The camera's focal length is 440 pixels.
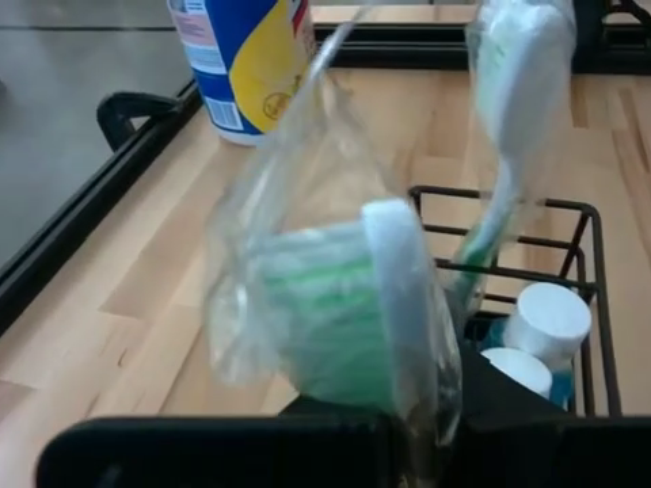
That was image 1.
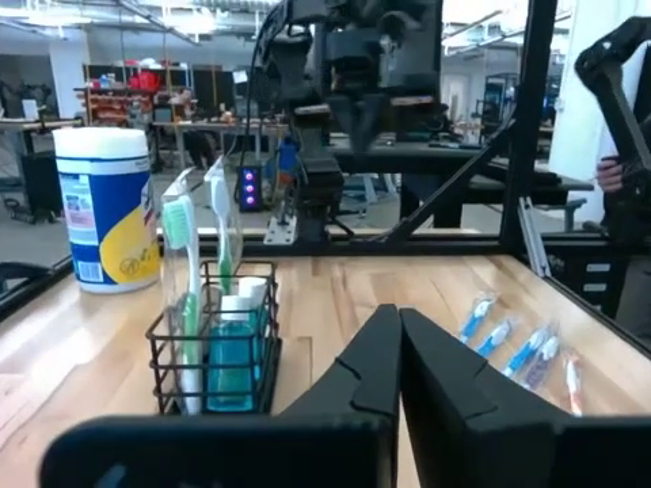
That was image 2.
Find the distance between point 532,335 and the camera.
about 0.495 m
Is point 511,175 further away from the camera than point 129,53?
no
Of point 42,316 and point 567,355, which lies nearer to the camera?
point 567,355
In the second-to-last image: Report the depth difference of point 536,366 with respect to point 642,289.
about -0.102 m
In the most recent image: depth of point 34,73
about 4.283 m
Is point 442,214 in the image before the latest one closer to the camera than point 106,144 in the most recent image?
yes
